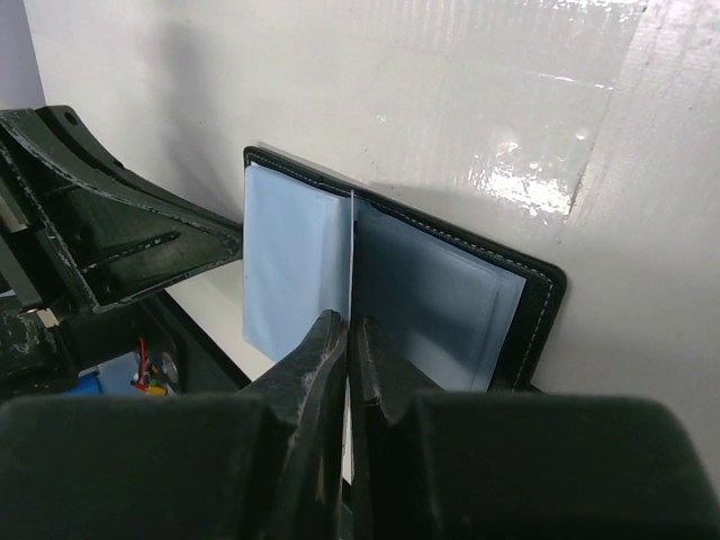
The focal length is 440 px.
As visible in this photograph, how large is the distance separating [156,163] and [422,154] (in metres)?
0.22

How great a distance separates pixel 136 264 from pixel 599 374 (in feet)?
0.71

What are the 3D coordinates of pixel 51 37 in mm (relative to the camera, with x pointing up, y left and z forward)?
(204, 271, 374)

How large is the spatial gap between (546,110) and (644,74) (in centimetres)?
2.3

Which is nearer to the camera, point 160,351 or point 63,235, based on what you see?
point 63,235

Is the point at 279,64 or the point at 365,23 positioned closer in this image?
the point at 365,23

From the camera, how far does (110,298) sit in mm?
223

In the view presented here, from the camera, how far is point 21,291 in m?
0.20

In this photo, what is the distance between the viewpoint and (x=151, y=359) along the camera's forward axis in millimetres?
417

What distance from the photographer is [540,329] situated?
13.1 cm

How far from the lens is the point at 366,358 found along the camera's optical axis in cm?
9.8

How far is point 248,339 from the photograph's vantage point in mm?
238

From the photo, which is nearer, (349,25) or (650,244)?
(650,244)

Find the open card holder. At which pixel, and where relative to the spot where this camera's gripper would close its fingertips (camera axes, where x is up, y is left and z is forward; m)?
[450, 293], offset (0.011, -0.033, 0.000)

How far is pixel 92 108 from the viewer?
0.35m

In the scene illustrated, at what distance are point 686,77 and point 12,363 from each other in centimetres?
43.0

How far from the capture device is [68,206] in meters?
0.21

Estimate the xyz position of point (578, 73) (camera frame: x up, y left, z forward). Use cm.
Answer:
(5.1, -5.6, 11.2)
